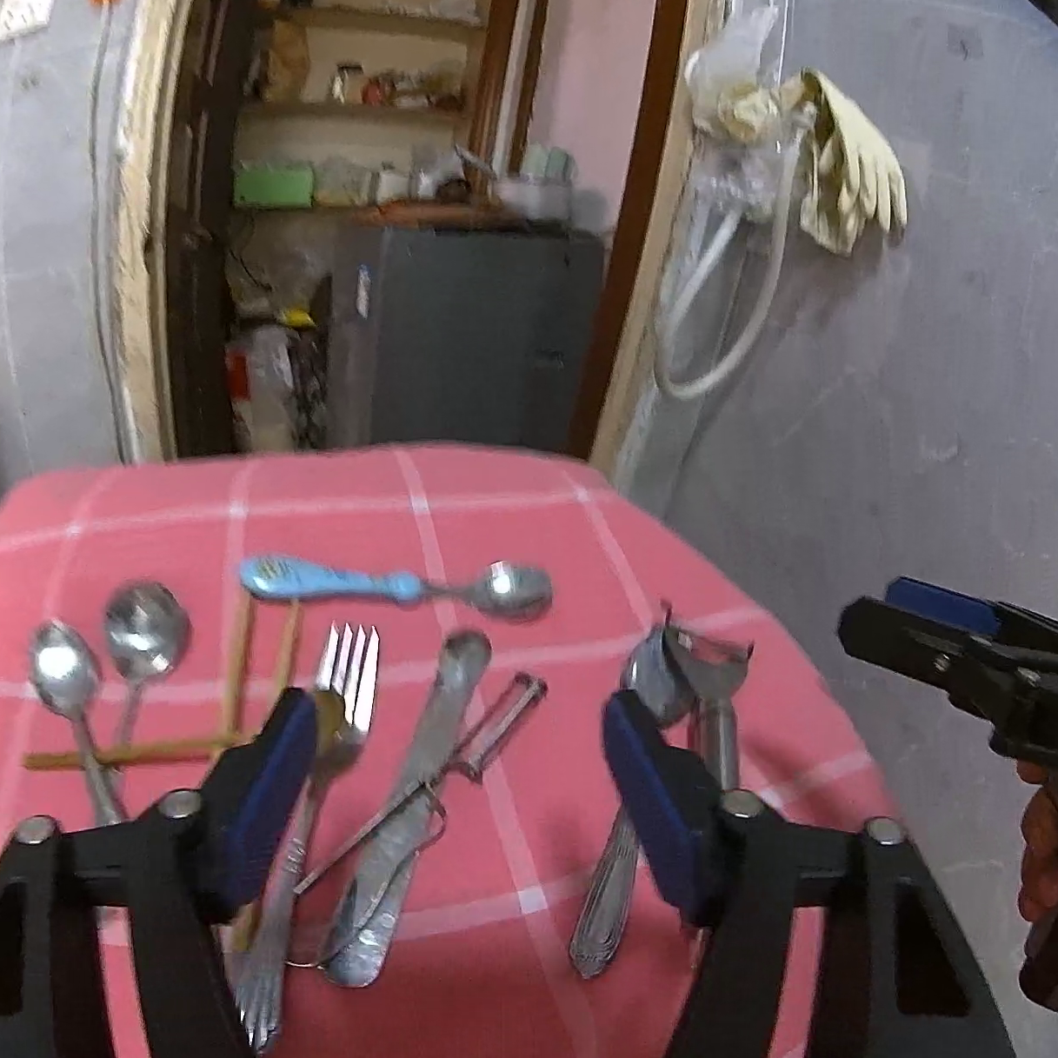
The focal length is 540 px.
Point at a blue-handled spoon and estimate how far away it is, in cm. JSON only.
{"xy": [514, 592], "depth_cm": 25.7}
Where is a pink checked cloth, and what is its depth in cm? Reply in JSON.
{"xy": [480, 996], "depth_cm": 12.6}
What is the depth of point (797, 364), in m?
0.582
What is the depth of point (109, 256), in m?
0.445
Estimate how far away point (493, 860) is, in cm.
16.8
